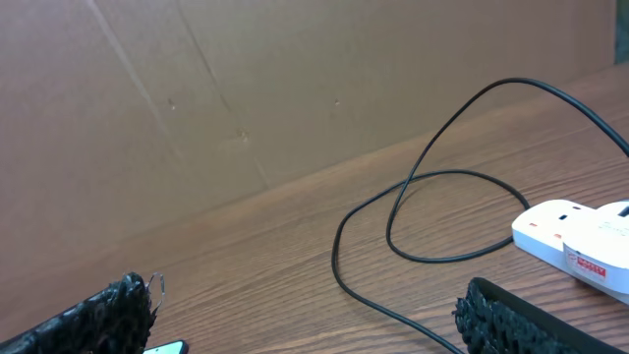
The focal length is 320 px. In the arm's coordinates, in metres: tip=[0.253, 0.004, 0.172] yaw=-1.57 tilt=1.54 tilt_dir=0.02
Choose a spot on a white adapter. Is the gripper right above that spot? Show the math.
White adapter: at (573, 235)
Going straight down, the gripper lands: below the image
Gap right in the image: about 0.155 m
Gap up in the image: about 0.125 m
Image right, in the arm's axes = (cos(yaw), sin(yaw)) = (cos(-1.57), sin(-1.57)) = (0.001, -1.000)
Image up, in the arm's axes = (-sin(yaw), cos(yaw)) = (1.000, 0.001)
Move = gap right * image right + gap up * image up = 0.155 * (0.001, -1.000) + 0.125 * (1.000, 0.001) = (0.125, -0.155) m
Target = tip + move = (0.253, 0.004) + (0.125, -0.155) = (0.378, -0.151) m
Length of the move = sqrt(0.125^2 + (-0.155)^2) = 0.199 m
Lined up (within 0.02 m)? 0.199 >= 0.02, so no
